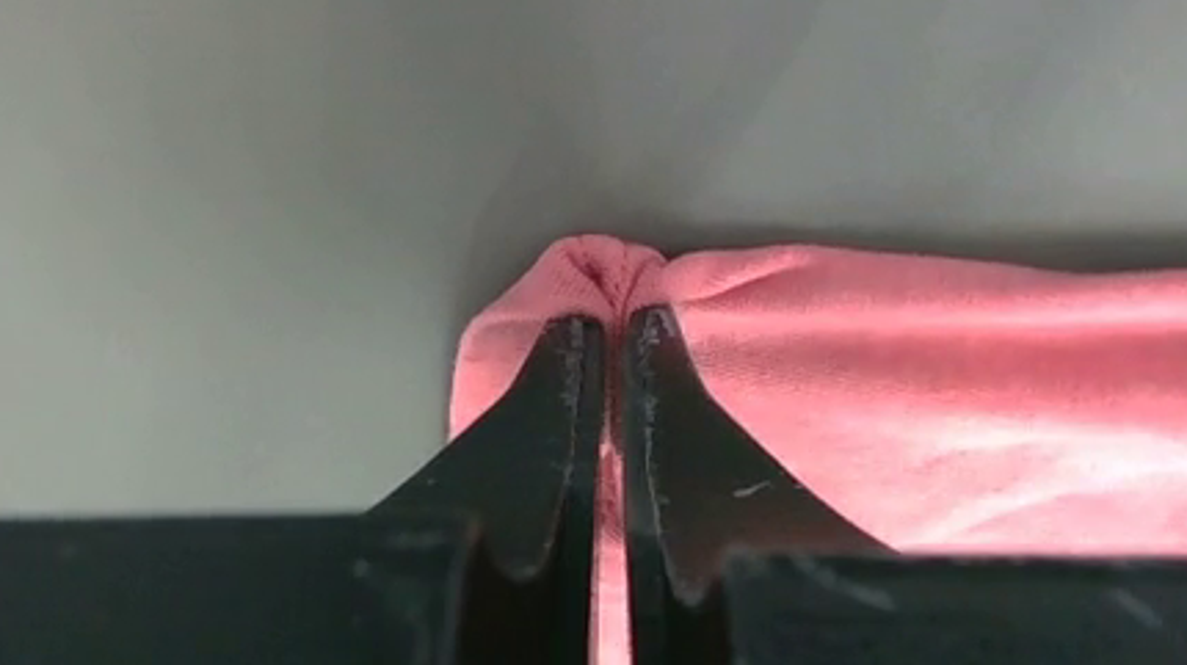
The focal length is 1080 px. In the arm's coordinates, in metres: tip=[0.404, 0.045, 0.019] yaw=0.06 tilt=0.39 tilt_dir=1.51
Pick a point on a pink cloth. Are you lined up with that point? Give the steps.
Pink cloth: at (989, 409)
Going straight down, the gripper lands at: (614, 323)
Offset right in the picture ≈ 0.052 m
Offset up in the picture ≈ -0.012 m
Picture right, in the arm's axes = (cos(yaw), sin(yaw)) = (cos(0.06), sin(0.06)) = (0.998, 0.060)
Picture up, in the arm's axes = (-sin(yaw), cos(yaw)) = (-0.060, 0.998)
Move = offset right × picture right + offset up × picture up = 0.052 × (0.998, 0.060) + (-0.012) × (-0.060, 0.998) = (0.053, -0.009) m
Target = tip + move = (0.404, 0.045) + (0.053, -0.009) = (0.457, 0.036) m
Distance to move = √(0.053² + (-0.009)²) = 0.054 m
Lined up (within 0.02 m)? 0.054 ≥ 0.02, so no
